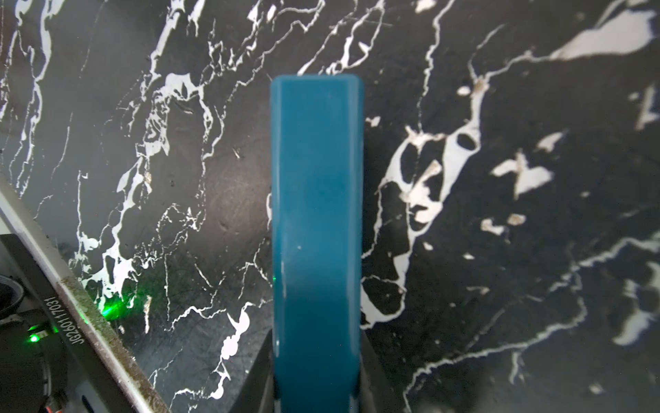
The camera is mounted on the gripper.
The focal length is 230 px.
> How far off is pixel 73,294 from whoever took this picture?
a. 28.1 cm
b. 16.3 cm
b
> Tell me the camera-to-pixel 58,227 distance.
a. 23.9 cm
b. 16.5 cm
b
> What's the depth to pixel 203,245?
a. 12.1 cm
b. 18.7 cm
a
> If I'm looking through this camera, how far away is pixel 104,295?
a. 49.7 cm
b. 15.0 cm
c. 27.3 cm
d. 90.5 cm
b
